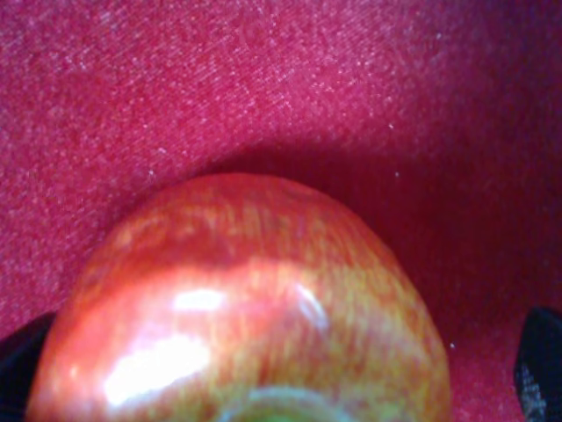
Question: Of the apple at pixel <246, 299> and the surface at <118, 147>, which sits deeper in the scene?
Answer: I think the surface at <118, 147>.

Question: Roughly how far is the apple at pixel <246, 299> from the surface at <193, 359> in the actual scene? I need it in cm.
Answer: It comes to 1.1cm.

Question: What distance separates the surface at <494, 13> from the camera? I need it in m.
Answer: About 0.128m.

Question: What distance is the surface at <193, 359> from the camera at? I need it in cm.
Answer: Depth: 7.2cm.

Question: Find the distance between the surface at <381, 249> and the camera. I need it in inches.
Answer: Around 3.7in.

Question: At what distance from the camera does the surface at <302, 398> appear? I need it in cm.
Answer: 7.5cm.

